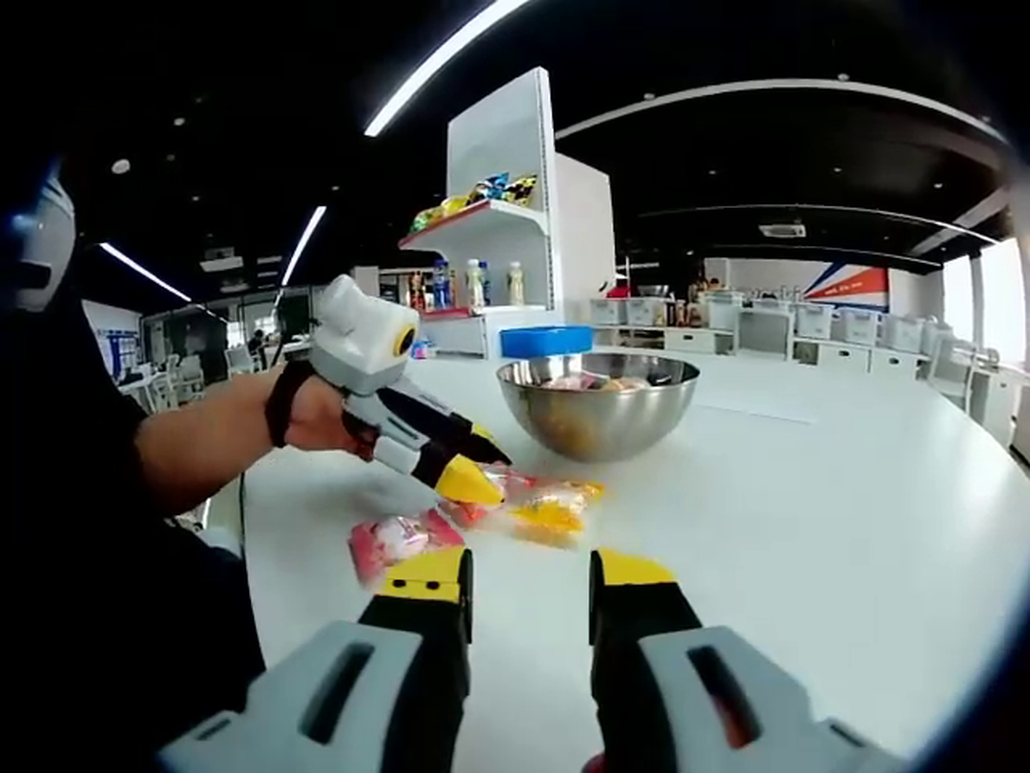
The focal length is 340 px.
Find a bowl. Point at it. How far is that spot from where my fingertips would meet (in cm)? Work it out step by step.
Where the fingertips would meet: pixel (558, 526), depth ≈ 12.8 cm
Bowl: pixel (591, 425), depth ≈ 25.8 cm
Forward = object depth - fingertip depth = 25.8 - 12.8 = 13.0 cm
Right of the fingertips ≈ 3.6 cm
Down from the fingertips ≈ -2.6 cm
Straight-line distance = sqrt(forward^2 + right^2 + down^2) = sqrt(13.0^2 + 3.6^2 + (-2.6)^2) = 13.7 cm
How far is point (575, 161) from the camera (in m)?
2.945
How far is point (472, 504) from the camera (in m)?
0.244
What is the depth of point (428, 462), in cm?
22.2
